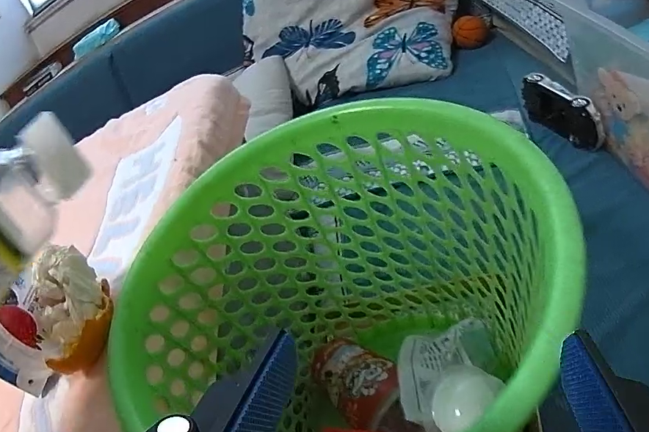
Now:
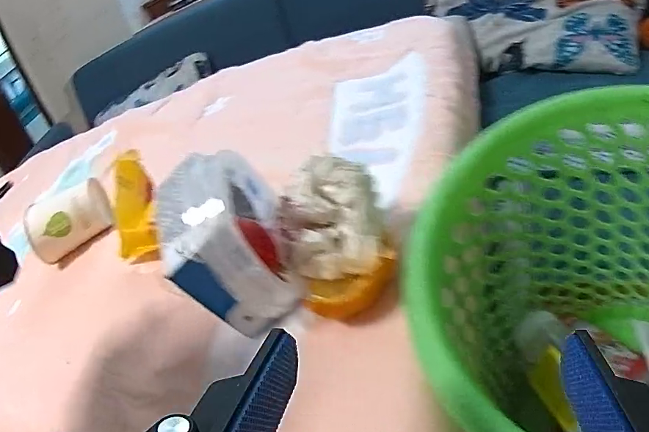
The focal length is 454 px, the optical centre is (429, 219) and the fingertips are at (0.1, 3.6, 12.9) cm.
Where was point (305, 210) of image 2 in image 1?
[39, 291]
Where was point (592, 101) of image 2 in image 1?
[283, 135]
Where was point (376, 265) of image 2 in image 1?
[87, 327]
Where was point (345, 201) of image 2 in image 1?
[61, 280]
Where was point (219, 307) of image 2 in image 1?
[9, 377]
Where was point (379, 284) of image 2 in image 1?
[98, 339]
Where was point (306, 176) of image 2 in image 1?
[36, 265]
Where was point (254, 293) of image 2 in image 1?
[26, 362]
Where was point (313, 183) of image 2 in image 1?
[41, 270]
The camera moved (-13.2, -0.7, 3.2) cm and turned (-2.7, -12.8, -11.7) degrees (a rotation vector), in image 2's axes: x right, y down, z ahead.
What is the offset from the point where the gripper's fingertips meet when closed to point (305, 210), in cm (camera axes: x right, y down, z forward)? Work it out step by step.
Same point in image 1: (39, 291)
Lens distortion: too large to triangulate
Depth by eye ≈ 21.9 cm
Right of the camera ≈ -6.2 cm
Down from the camera ≈ -0.4 cm
From the fingertips = (right, down, depth) - fingertips = (-6.2, -0.4, 21.9) - (0.1, 3.6, 12.9) = (-6.3, -4.0, 9.0) cm
Between the fingers? no
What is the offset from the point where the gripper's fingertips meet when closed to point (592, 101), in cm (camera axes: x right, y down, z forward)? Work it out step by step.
Same point in image 1: (283, 135)
Lens distortion: too large to triangulate
Depth by eye ≈ 29.2 cm
Right of the camera ≈ 11.2 cm
Down from the camera ≈ -8.1 cm
From the fingertips = (right, down, depth) - fingertips = (11.2, -8.1, 29.2) - (0.1, 3.6, 12.9) = (11.1, -11.7, 16.3) cm
Between the fingers? no
